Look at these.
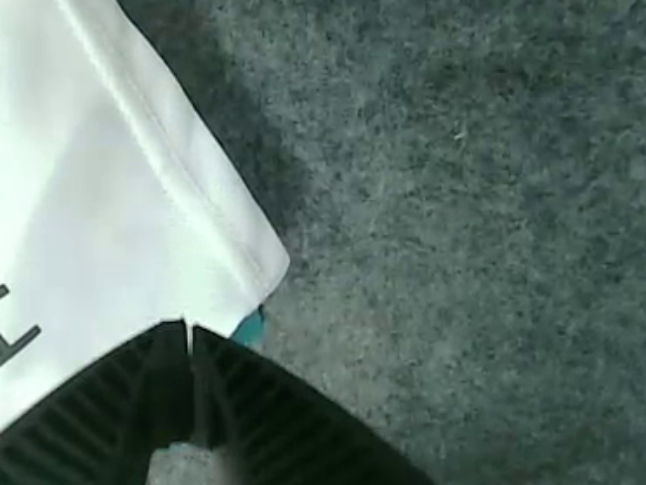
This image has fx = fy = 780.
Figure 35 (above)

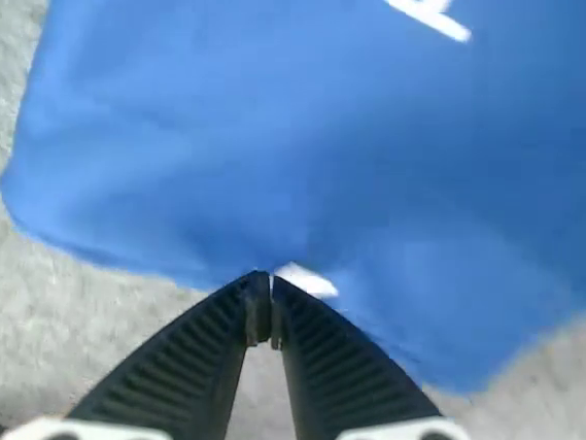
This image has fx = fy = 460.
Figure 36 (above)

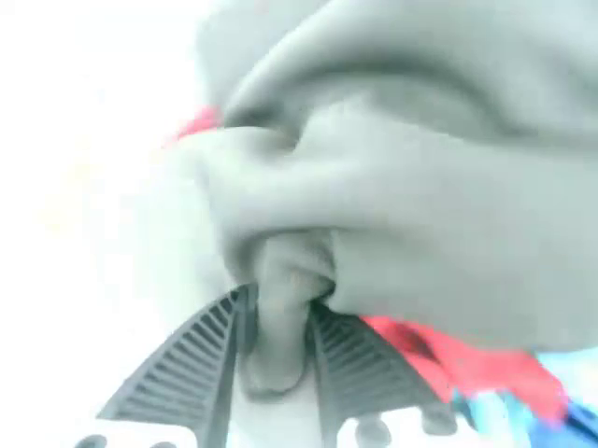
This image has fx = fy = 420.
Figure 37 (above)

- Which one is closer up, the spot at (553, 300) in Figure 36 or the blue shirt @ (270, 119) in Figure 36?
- That would be the blue shirt @ (270, 119) in Figure 36.
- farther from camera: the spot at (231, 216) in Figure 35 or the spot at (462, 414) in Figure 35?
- My answer is the spot at (462, 414) in Figure 35.
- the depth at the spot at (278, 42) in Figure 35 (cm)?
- The spot at (278, 42) in Figure 35 sits about 22.5 centimeters away.
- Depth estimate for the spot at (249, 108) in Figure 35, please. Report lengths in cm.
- Looks like 22.8 centimeters.
